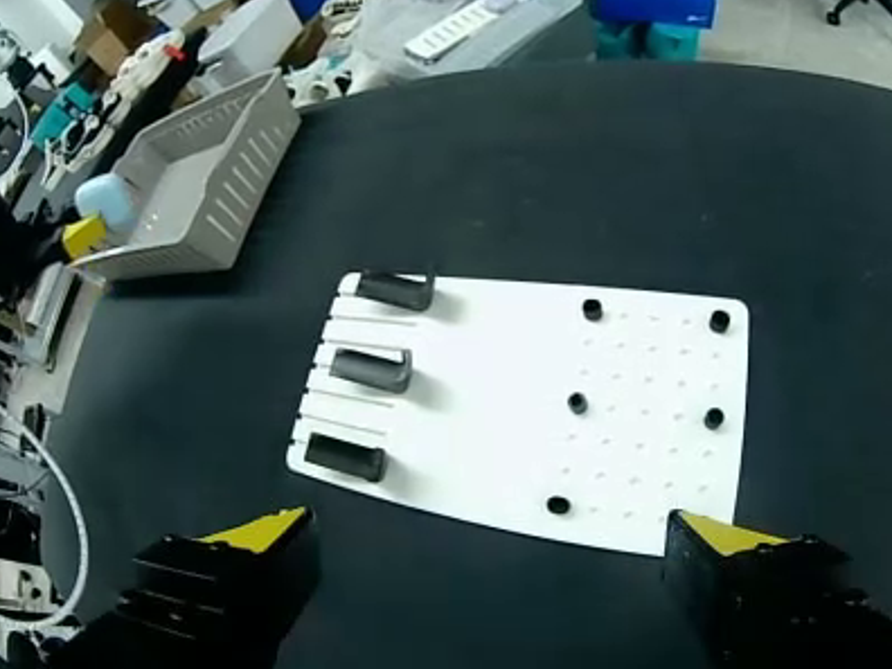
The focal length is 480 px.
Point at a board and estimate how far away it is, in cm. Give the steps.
Position in the image: (530, 397)
Edge pixels: (507, 530), (532, 281)
Apparent size = √((532 - 507)² + (530 - 281)²) = 250 px
True size ≈ 16.0 cm
Depth = focal length × true size / apparent size = 480 × 16.0 / 250 = 30.7 cm
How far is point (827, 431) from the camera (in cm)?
23.2
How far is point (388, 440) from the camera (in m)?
0.304
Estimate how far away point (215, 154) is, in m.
0.552
